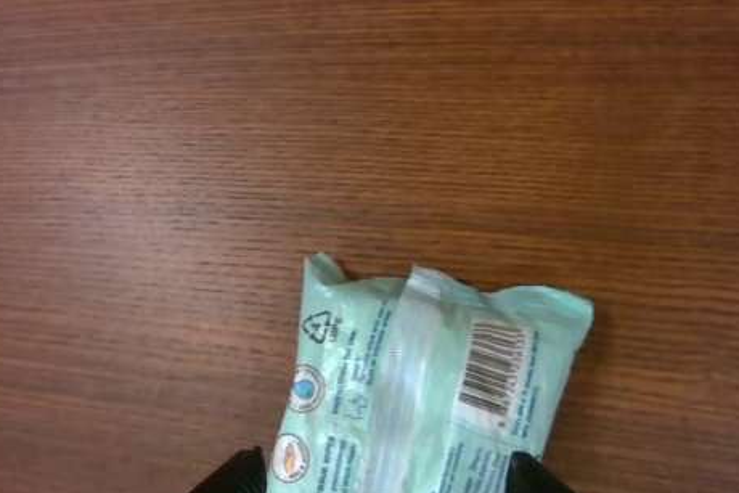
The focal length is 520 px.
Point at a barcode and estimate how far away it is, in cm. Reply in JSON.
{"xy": [494, 355], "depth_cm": 13.2}
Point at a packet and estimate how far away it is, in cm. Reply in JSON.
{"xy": [429, 379], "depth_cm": 13.3}
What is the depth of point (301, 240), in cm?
17.7
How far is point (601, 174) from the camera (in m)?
0.160
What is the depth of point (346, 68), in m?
0.179
